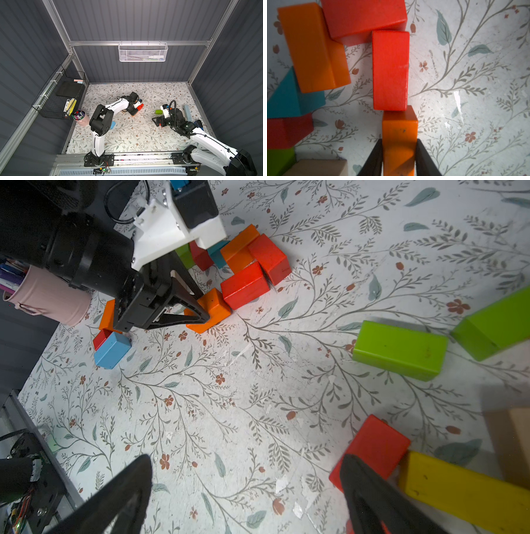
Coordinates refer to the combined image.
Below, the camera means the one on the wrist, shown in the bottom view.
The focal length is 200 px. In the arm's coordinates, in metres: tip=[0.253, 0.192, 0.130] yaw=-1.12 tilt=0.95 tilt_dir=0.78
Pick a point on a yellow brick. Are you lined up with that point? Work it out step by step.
Yellow brick: at (465, 493)
Spot straight below the gripper: (300, 457)
Offset right in the image ≈ 0.108 m
Offset up in the image ≈ -0.014 m
Image right, in the arm's axes = (cos(yaw), sin(yaw)) = (cos(-1.12), sin(-1.12)) = (0.436, -0.900)
Image up, in the arm's axes = (-sin(yaw), cos(yaw)) = (0.900, 0.436)
Move = offset right × image right + offset up × image up = 0.108 × (0.436, -0.900) + (-0.014) × (0.900, 0.436) = (0.034, -0.103) m
Target = tip + move = (0.253, 0.192) + (0.034, -0.103) = (0.287, 0.089) m
Distance to move = √(0.034² + (-0.103)²) = 0.108 m
Lined up (within 0.02 m)? 0.108 ≥ 0.02, so no
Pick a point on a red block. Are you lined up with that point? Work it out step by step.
Red block: at (370, 449)
Spot straight below the gripper: (300, 457)
Offset right in the image ≈ 0.059 m
Offset up in the image ≈ 0.008 m
Image right, in the arm's axes = (cos(yaw), sin(yaw)) = (cos(-1.12), sin(-1.12)) = (0.436, -0.900)
Image up, in the arm's axes = (-sin(yaw), cos(yaw)) = (0.900, 0.436)
Move = offset right × image right + offset up × image up = 0.059 × (0.436, -0.900) + 0.008 × (0.900, 0.436) = (0.033, -0.050) m
Target = tip + move = (0.253, 0.192) + (0.033, -0.050) = (0.286, 0.142) m
Distance to move = √(0.033² + (-0.050)²) = 0.060 m
Lined up (within 0.02 m)? 0.060 ≥ 0.02, so no
